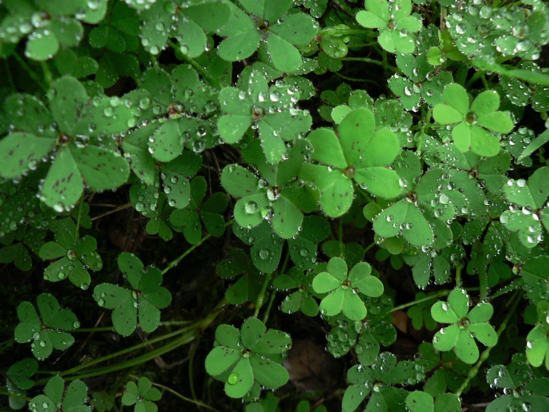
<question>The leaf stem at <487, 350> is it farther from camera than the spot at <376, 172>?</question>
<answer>yes</answer>
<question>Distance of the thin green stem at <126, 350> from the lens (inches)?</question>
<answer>6.8</answer>
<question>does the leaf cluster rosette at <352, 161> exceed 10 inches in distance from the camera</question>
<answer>no</answer>
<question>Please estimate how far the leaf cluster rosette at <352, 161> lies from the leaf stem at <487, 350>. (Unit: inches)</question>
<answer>2.9</answer>
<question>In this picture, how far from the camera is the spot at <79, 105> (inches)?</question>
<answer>4.3</answer>
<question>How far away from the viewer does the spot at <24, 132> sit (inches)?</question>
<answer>4.2</answer>
